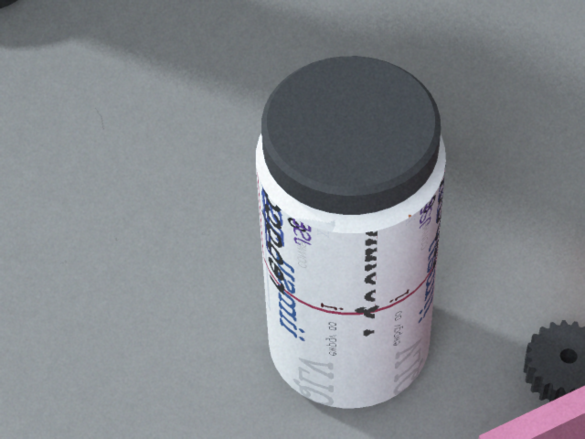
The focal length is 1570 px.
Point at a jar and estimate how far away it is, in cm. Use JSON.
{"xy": [350, 228], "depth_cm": 53.4}
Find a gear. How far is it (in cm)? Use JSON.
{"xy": [556, 360], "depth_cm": 63.7}
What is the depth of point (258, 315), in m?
0.67
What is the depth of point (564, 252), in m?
0.68
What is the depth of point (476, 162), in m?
0.71
